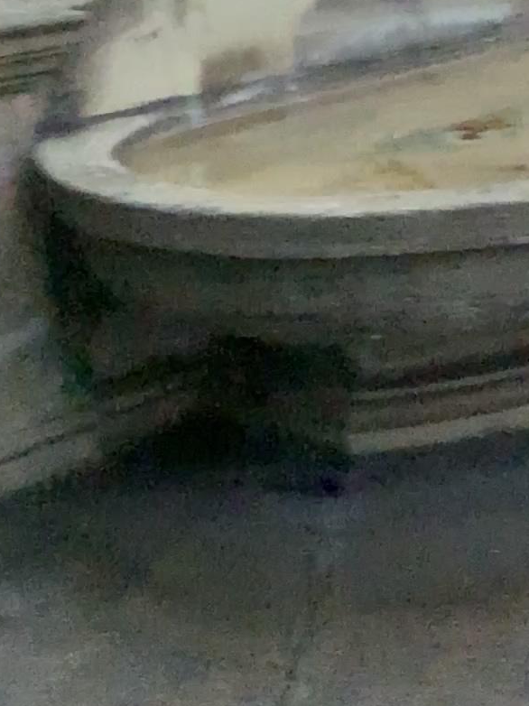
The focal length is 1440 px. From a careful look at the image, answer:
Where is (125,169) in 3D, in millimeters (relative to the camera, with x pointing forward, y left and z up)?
(3314, 317, 422)

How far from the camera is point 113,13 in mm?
3223

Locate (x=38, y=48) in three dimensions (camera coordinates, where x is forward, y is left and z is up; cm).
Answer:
(313, 49, 66)

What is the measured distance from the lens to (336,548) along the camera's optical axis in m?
2.99

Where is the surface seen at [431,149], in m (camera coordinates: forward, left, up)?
(4.03, -0.47, 0.57)

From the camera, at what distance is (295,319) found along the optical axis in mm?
2726

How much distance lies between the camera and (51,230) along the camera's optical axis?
3.26m

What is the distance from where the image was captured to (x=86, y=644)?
2714mm

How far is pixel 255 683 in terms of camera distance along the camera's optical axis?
2554 millimetres

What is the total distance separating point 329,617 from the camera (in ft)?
9.01

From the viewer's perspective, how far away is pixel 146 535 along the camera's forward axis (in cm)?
311

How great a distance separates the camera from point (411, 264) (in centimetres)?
257
